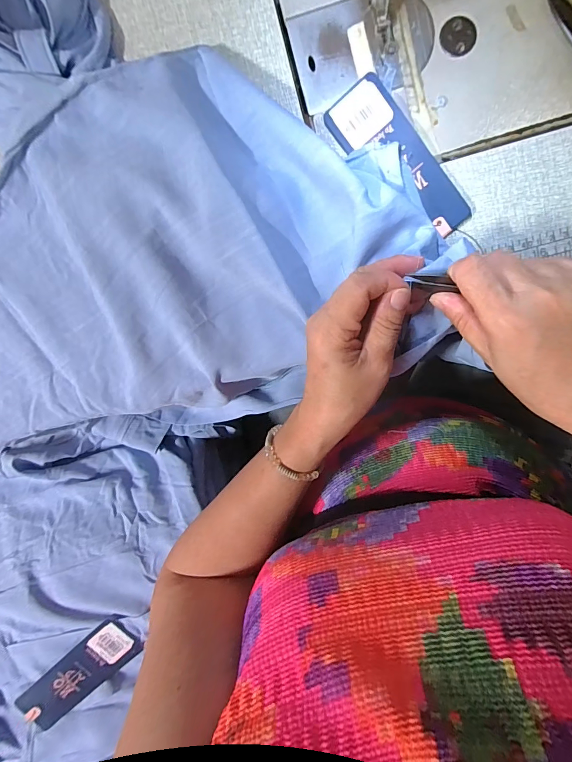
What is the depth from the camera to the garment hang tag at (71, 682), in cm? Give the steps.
Opposite edges: (26, 720), (130, 631)
True size across the line of sight ≈ 13.9 cm
Size in pixels = √((130 - 26)² + (720 - 631)²) = 137 px
Focal length ≈ 370 px
Depth = focal length × true size / size in pixels = 370 × 13.9 / 137 = 37.5 cm
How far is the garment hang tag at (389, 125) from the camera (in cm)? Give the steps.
Opposite edges: (345, 92), (448, 236)
True size across the line of sight ≈ 12.7 cm
Size in pixels = √((448 - 345)² + (236 - 92)²) = 177 px
Depth = focal length × true size / size in pixels = 370 × 12.7 / 177 = 26.5 cm
